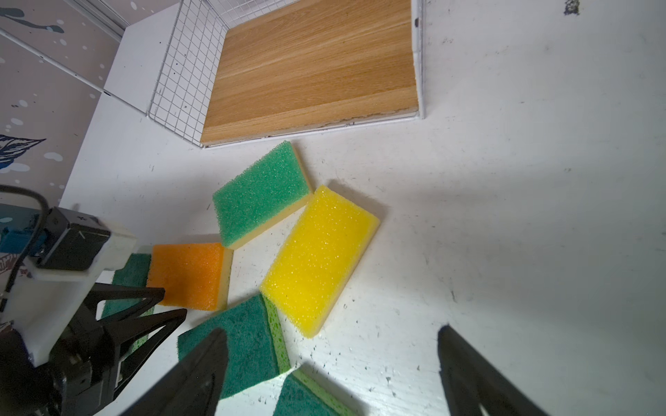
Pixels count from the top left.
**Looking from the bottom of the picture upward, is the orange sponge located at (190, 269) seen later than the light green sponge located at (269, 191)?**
No.

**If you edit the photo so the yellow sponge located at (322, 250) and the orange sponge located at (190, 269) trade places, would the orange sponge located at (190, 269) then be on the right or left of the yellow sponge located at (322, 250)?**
Right.

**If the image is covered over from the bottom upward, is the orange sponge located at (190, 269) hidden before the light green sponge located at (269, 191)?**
Yes.

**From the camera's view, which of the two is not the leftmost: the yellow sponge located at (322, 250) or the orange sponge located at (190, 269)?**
The yellow sponge.

